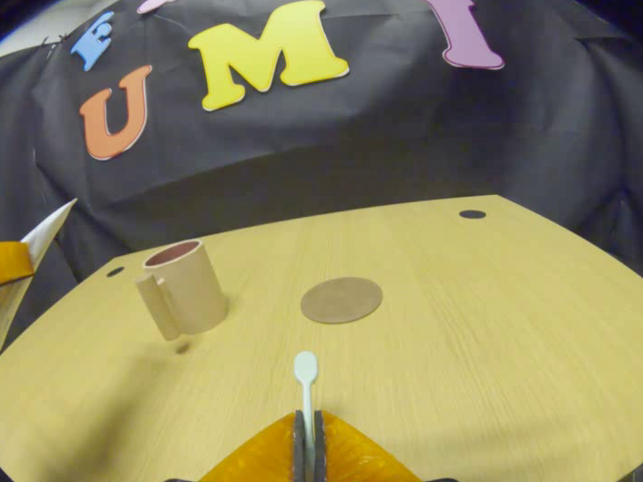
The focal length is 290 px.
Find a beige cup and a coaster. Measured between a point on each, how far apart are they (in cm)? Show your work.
Beige cup: at (182, 289), depth ≈ 28.1 cm
Coaster: at (340, 299), depth ≈ 31.0 cm
Gap across the image ≈ 16.5 cm
Depth gap = 31.0 − 28.1 = 2.9 cm
Straight-line distance = √(gap across the image² + depth gap²) = √(16.5² + 2.9²) = 16.8 cm
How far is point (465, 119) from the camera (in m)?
0.46
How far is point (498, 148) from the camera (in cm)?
47.4
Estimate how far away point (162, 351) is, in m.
0.28
